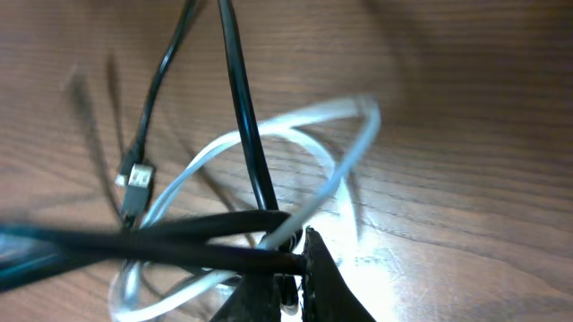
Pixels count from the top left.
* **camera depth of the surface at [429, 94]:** 13cm
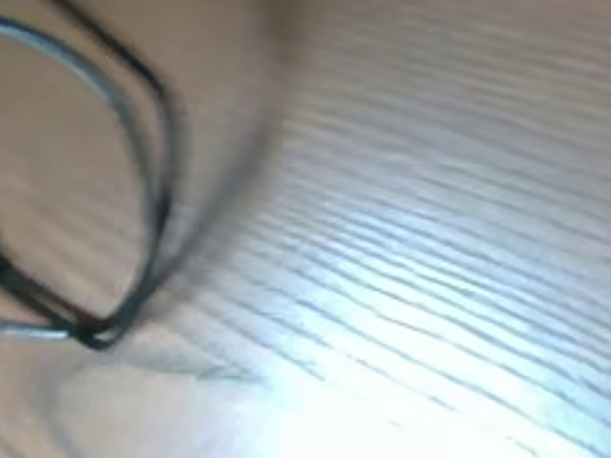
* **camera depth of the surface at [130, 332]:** 30cm
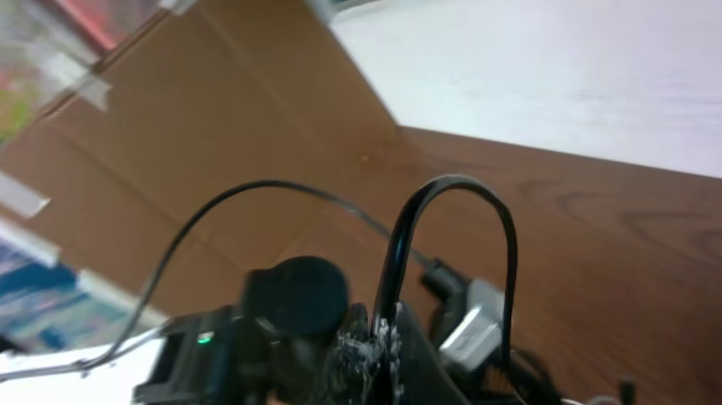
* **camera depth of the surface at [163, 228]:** 96cm
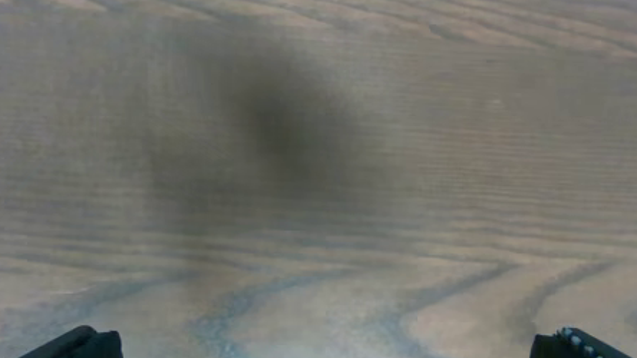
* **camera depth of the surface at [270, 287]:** 29cm
